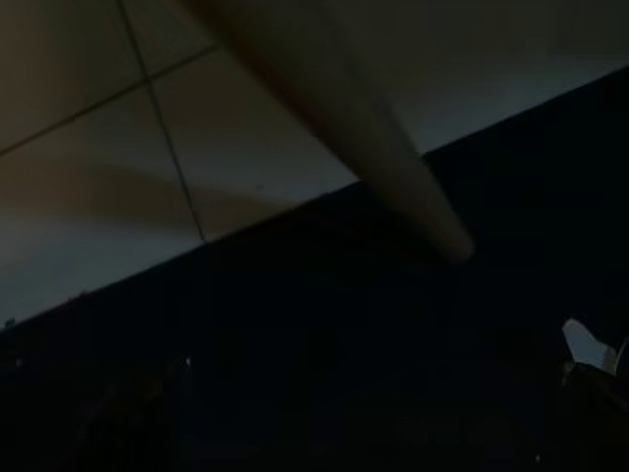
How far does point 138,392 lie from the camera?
97mm

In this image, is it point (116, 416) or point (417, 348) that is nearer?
point (116, 416)

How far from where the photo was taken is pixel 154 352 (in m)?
0.725

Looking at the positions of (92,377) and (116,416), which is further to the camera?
(92,377)

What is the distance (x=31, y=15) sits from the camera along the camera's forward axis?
33.10 inches

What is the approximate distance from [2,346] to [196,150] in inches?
11.39

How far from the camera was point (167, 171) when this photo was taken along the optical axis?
2.481ft

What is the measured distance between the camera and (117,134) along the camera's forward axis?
782 millimetres

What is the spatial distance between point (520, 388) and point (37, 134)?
0.561m

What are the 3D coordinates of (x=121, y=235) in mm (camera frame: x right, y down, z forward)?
(-195, 0, 758)

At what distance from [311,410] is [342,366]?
5.0 centimetres

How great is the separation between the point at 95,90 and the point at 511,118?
426 mm

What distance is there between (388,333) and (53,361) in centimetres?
34.5

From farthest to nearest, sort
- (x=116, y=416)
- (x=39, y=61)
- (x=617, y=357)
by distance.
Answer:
(x=39, y=61), (x=617, y=357), (x=116, y=416)

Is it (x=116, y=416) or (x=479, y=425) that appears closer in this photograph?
(x=116, y=416)

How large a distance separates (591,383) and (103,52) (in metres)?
0.780

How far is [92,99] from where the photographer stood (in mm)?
800

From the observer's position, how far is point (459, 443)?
63.9 cm

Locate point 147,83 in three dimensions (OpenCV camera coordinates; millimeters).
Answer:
(-172, -155, 782)

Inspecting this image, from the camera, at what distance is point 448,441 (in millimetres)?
642

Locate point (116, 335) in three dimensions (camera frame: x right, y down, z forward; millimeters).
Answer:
(-198, 100, 739)

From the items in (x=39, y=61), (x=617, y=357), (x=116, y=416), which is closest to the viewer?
(x=116, y=416)

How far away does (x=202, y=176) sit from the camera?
0.744 meters
